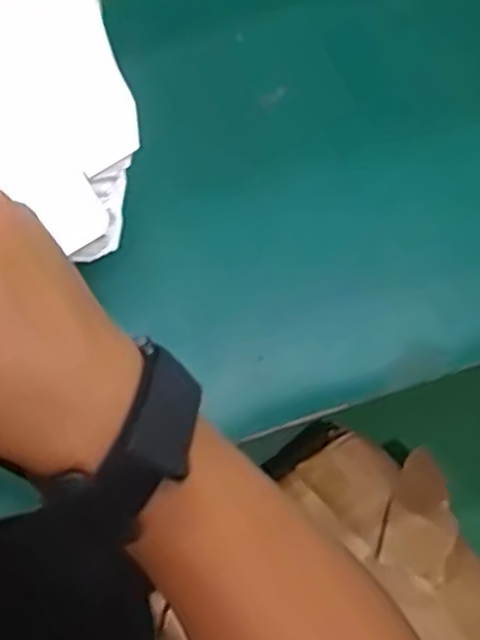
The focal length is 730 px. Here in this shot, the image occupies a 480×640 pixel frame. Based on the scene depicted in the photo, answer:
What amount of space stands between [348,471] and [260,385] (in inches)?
26.51

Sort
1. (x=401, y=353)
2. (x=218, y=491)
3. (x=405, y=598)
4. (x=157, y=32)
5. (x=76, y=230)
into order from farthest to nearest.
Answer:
1. (x=405, y=598)
2. (x=157, y=32)
3. (x=401, y=353)
4. (x=76, y=230)
5. (x=218, y=491)

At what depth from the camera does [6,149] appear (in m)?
0.357

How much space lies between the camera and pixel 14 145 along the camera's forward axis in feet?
1.174

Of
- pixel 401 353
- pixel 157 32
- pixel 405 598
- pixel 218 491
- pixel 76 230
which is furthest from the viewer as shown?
pixel 405 598

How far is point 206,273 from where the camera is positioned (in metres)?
0.486

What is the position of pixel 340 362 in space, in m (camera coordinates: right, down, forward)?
(0.060, 0.023, 0.472)

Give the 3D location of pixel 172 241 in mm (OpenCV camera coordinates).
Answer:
(-47, -54, 486)

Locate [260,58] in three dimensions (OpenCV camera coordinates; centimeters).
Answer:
(1.5, -20.0, 54.1)

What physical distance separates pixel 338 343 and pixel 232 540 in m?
0.228

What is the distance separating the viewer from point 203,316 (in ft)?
1.558

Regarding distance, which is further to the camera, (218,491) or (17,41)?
(17,41)

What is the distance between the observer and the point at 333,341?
479 millimetres

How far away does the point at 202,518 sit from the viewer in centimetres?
25.7

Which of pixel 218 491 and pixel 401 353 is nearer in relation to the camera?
pixel 218 491

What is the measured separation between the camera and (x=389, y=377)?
0.476 m

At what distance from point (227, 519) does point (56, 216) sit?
0.558ft

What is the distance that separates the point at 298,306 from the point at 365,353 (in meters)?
0.051

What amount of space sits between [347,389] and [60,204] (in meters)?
0.213

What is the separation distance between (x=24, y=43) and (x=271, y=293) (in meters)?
0.224

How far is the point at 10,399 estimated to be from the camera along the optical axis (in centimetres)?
22.7

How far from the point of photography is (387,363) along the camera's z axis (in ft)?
1.553

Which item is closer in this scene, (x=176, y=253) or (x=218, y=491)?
(x=218, y=491)
